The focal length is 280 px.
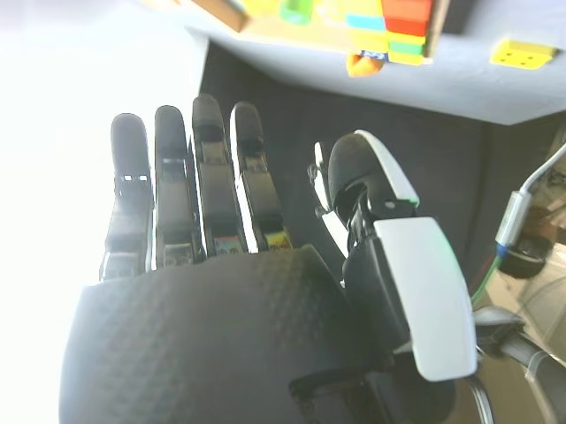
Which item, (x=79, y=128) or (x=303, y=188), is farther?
(x=303, y=188)

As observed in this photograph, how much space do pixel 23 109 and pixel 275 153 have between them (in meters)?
0.607

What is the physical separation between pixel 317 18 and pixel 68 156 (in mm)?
412

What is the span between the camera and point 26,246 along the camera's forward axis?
41.3 centimetres

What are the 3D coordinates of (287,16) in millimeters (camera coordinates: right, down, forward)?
(1, -175, 234)

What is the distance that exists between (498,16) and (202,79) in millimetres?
499

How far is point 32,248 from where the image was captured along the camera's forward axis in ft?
1.375

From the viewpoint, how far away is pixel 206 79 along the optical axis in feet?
1.868

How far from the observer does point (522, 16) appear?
217 millimetres

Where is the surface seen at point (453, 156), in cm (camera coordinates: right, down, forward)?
(50.3, -19.1, 83.1)

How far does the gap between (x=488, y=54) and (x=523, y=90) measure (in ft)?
0.456

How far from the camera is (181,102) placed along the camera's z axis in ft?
1.765

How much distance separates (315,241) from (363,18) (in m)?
0.779

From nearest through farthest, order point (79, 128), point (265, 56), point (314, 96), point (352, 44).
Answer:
point (352, 44) < point (79, 128) < point (265, 56) < point (314, 96)

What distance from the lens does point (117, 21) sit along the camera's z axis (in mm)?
408

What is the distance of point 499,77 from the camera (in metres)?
0.361

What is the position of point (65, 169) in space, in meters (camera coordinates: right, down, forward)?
(-0.346, -0.080, 0.425)

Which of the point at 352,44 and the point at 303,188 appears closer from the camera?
the point at 352,44

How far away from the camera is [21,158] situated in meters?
0.381

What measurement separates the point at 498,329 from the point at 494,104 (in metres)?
0.411

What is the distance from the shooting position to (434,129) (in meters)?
0.808

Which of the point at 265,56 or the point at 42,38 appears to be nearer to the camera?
the point at 42,38

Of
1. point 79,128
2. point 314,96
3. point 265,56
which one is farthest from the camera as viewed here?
point 314,96
